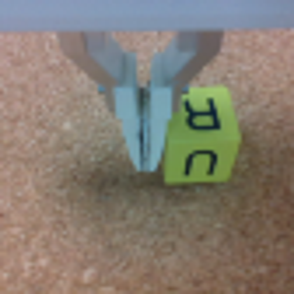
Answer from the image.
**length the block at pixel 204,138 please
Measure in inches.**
Roughly 1.8 inches

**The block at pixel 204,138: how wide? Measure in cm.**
Roughly 3.0 centimeters

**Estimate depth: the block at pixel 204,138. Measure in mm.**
Roughly 161 millimeters

